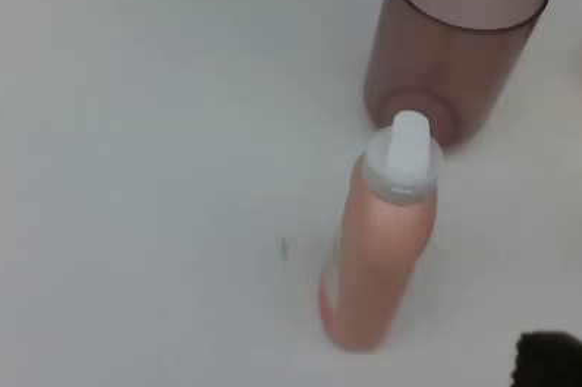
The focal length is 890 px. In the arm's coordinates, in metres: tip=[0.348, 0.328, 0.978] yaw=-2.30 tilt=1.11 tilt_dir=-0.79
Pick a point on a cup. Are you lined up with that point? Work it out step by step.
Cup: at (461, 27)
Spot straight below the gripper: below the picture
Error right in the picture ≈ 0.120 m
Error up in the picture ≈ 0.226 m
Picture right, in the arm's axes = (cos(yaw), sin(yaw)) = (cos(-2.30), sin(-2.30)) = (-0.666, -0.746)
Picture up, in the arm's axes = (-sin(yaw), cos(yaw)) = (0.746, -0.666)
Move = error right · picture right + error up · picture up = 0.120 · (-0.666, -0.746) + 0.226 · (0.746, -0.666) = (0.089, -0.240) m
New position = tip + move = (0.348, 0.328) + (0.089, -0.240) = (0.437, 0.088) m
Distance to move = √(0.089² + (-0.240)²) = 0.256 m
Lined up (within 0.02 m)? 0.256 ≥ 0.02, so no
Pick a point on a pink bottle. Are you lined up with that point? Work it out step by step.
Pink bottle: at (380, 248)
Spot straight below the gripper: below the picture
Error right in the picture ≈ 0.080 m
Error up in the picture ≈ 0.130 m
Picture right, in the arm's axes = (cos(yaw), sin(yaw)) = (cos(-2.30), sin(-2.30)) = (-0.666, -0.746)
Picture up, in the arm's axes = (-sin(yaw), cos(yaw)) = (0.746, -0.666)
Move = error right · picture right + error up · picture up = 0.080 · (-0.666, -0.746) + 0.130 · (0.746, -0.666) = (0.044, -0.146) m
New position = tip + move = (0.348, 0.328) + (0.044, -0.146) = (0.392, 0.182) m
Distance to move = √(0.044² + (-0.146)²) = 0.152 m
Lined up (within 0.02 m)? 0.152 ≥ 0.02, so no
